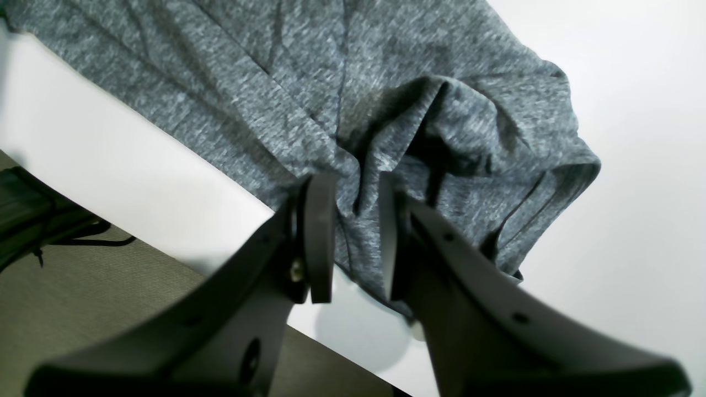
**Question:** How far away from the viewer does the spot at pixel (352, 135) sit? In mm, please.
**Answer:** Approximately 184 millimeters.

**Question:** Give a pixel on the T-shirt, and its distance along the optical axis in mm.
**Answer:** (442, 127), 156 millimeters

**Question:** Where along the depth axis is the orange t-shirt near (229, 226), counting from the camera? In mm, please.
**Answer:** I'd need a view that shows the orange t-shirt, and this one doesn't.

